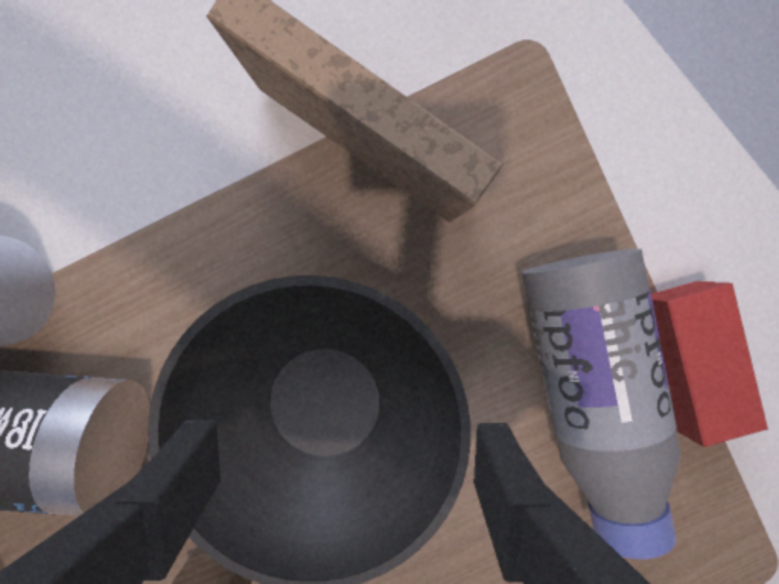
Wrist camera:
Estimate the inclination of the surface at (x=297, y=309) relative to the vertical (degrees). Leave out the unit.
38
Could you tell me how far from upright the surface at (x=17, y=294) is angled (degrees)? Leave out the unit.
1
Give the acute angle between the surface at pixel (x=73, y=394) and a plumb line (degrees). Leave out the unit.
25
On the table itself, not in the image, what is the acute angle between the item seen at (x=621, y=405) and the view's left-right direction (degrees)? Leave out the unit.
77
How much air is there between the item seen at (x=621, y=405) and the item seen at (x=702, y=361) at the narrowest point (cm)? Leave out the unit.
0.9
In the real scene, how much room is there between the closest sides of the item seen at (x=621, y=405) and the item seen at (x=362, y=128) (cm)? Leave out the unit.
3.4
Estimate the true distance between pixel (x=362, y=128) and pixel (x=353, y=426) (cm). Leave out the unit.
12.6
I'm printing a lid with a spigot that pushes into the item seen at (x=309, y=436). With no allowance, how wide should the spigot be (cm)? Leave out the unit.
10.7
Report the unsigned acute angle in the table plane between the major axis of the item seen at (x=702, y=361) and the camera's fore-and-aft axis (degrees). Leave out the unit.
11
